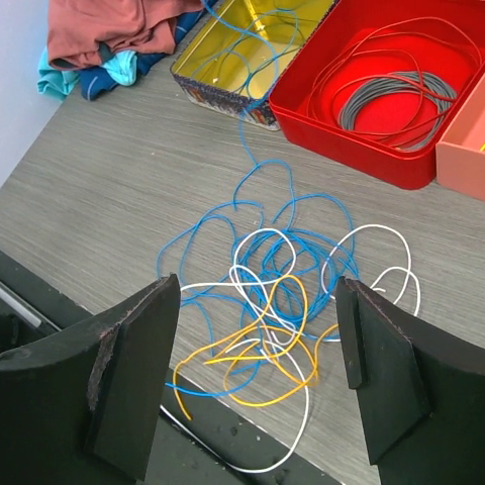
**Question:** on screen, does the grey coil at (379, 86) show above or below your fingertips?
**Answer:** Above.

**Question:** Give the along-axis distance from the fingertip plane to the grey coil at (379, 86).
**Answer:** 32.8 centimeters.

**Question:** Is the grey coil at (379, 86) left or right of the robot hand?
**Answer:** Right.

